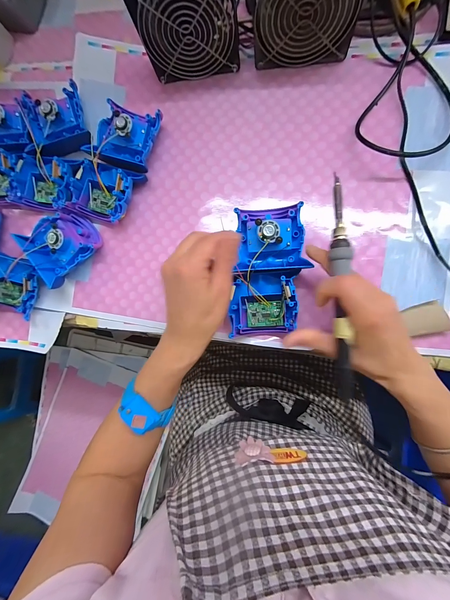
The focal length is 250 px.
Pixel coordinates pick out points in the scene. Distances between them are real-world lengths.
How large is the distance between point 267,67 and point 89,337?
0.857 metres

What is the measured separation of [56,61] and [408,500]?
73.1 centimetres

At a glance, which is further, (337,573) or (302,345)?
(302,345)

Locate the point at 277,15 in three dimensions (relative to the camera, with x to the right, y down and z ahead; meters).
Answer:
(0.060, -0.325, 0.290)

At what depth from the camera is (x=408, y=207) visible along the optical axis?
31.4 cm

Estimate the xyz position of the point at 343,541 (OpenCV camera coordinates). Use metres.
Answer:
(0.082, 0.168, 0.177)

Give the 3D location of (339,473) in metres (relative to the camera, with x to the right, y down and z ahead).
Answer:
(0.101, 0.154, 0.225)

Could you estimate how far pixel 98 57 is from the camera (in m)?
0.380

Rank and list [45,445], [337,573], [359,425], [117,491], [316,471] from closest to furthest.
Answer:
[337,573], [316,471], [117,491], [359,425], [45,445]

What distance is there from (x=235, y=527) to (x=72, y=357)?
0.850 m

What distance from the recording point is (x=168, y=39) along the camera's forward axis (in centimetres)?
31.8

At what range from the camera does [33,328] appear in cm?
37.9

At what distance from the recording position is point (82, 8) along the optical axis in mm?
416

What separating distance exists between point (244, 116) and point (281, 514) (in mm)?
446

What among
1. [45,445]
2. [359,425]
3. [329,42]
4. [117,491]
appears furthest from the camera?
[45,445]

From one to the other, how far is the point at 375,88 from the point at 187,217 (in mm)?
297

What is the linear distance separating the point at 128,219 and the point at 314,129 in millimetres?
283

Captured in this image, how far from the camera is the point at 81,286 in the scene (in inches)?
14.58

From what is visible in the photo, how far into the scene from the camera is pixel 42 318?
1.229 feet

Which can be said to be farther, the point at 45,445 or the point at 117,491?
the point at 45,445

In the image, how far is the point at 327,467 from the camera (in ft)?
0.754

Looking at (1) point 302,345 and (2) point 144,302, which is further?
(2) point 144,302

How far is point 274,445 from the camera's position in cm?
24.9
